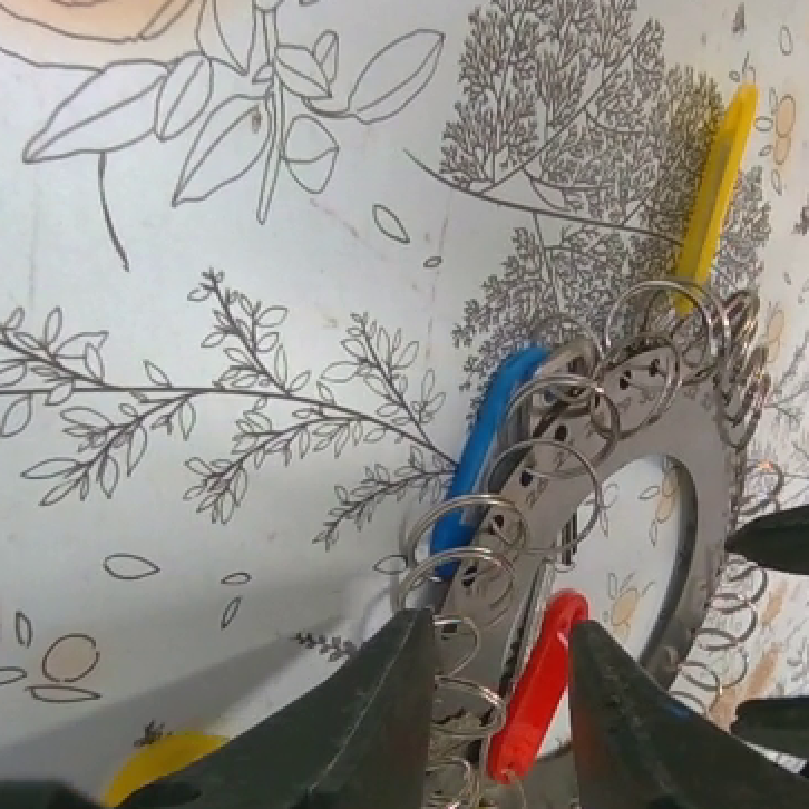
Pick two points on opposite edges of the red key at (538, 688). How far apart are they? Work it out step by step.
Actual size ≈ 4.8 cm
Edges: (502, 780), (577, 594)
Size in pixels = √((577 - 502)² + (780 - 594)²) = 201 px
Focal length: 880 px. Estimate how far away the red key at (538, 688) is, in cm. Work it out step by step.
Depth = focal length · actual size / size in pixels = 880 · 4.8 / 201 = 21.0 cm
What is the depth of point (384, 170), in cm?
12.7
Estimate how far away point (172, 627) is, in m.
0.13
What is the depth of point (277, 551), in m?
0.14
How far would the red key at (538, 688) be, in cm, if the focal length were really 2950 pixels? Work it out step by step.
Depth = focal length · actual size / size in pixels = 2950 · 4.8 / 201 = 70.4 cm
